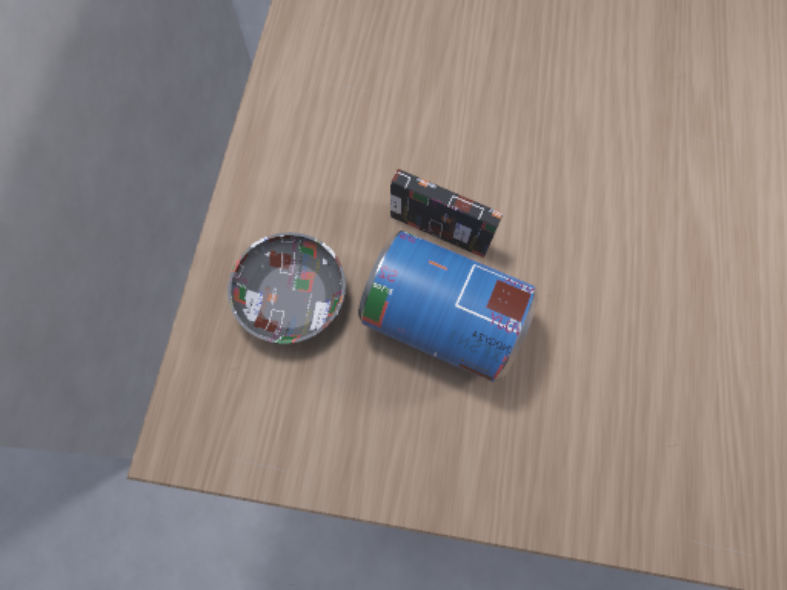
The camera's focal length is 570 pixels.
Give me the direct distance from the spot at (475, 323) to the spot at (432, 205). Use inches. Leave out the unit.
4.0
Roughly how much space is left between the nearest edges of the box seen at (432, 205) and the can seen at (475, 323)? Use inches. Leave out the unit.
1.0
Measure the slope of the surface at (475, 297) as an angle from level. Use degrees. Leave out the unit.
2
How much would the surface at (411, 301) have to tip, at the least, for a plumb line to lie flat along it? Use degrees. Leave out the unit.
60
